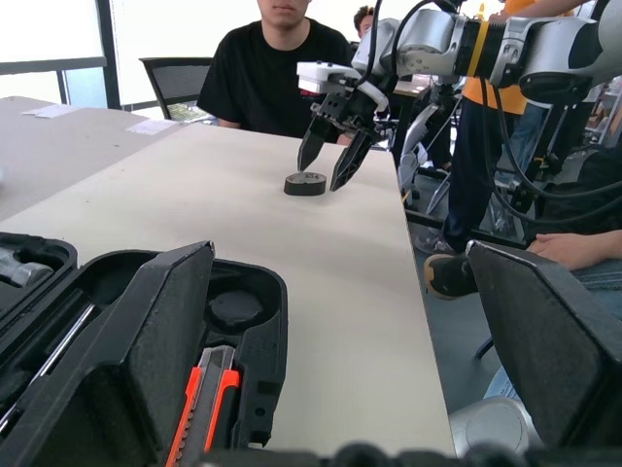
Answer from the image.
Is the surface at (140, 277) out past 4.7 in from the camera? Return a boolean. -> false
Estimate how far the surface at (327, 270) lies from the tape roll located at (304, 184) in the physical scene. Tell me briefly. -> 6.7 in
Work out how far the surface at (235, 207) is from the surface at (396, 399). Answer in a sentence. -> I get 11.1 in.
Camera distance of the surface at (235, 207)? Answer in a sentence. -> I'd say 17.3 in.
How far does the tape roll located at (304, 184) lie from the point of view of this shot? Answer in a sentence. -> It's about 19.0 in away.
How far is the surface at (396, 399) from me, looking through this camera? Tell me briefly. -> About 9.1 in from the camera.
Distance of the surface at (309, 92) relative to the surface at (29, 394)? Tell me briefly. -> About 14.4 in, straight-line.
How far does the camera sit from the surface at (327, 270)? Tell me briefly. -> Approximately 13.6 in.
